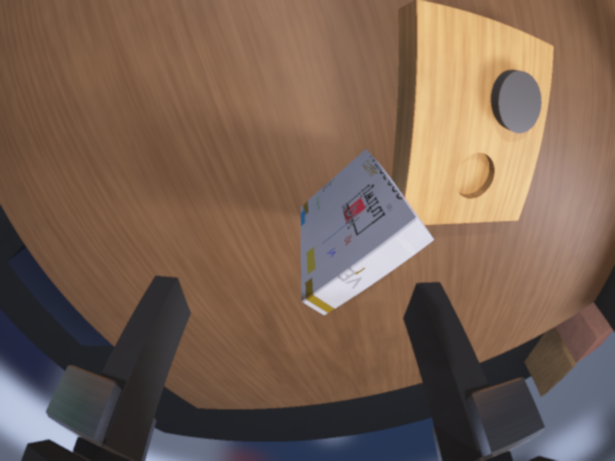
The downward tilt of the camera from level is 56 degrees.
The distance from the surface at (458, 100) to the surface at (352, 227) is 12 centimetres.
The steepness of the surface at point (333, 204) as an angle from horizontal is 90 degrees.
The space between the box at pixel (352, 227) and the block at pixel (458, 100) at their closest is 1 centimetre.
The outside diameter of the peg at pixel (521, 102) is 5 centimetres.
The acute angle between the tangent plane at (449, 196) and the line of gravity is 90 degrees.
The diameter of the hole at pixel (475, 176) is 4 centimetres.
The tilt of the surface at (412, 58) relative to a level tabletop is 89 degrees.
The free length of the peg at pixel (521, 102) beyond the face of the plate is 1 centimetre.
